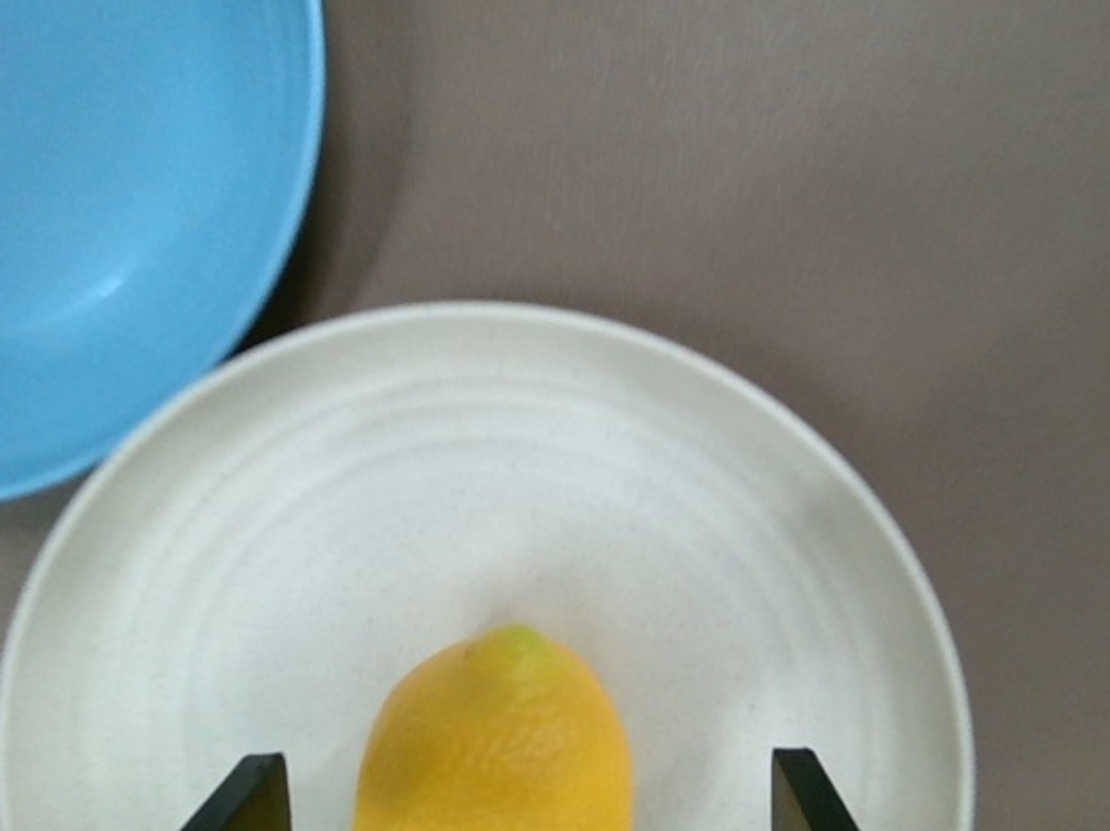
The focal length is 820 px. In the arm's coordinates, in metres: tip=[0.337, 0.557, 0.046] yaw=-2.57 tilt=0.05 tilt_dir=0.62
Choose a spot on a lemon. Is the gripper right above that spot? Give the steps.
Lemon: at (493, 800)
Spot straight below the gripper: (531, 763)
Gap right in the picture ≈ -0.006 m
Gap up in the picture ≈ -0.006 m
Picture right, in the arm's axes = (cos(yaw), sin(yaw)) = (cos(-2.57), sin(-2.57)) = (-0.841, -0.541)
Picture up, in the arm's axes = (-sin(yaw), cos(yaw)) = (0.541, -0.841)
Move = gap right × picture right + gap up × picture up = -0.006 × (-0.841, -0.541) + (-0.006) × (0.541, -0.841) = (0.002, 0.008) m
Target = tip + move = (0.337, 0.557) + (0.002, 0.008) = (0.339, 0.565) m
Length of the move = √(0.002² + 0.008²) = 0.008 m
Lined up (within 0.02 m)? 0.008 < 0.02, so yes
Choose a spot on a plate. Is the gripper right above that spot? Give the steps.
Plate: at (538, 464)
Spot straight below the gripper: (531, 763)
Gap right in the picture ≈ -0.001 m
Gap up in the picture ≈ 0.056 m
Picture right, in the arm's axes = (cos(yaw), sin(yaw)) = (cos(-2.57), sin(-2.57)) = (-0.841, -0.541)
Picture up, in the arm's axes = (-sin(yaw), cos(yaw)) = (0.541, -0.841)
Move = gap right × picture right + gap up × picture up = -0.001 × (-0.841, -0.541) + 0.056 × (0.541, -0.841) = (0.031, -0.047) m
Target = tip + move = (0.337, 0.557) + (0.031, -0.047) = (0.368, 0.510) m
Length of the move = √(0.031² + (-0.047)²) = 0.056 m
Lined up (within 0.02 m)? 0.056 ≥ 0.02, so no
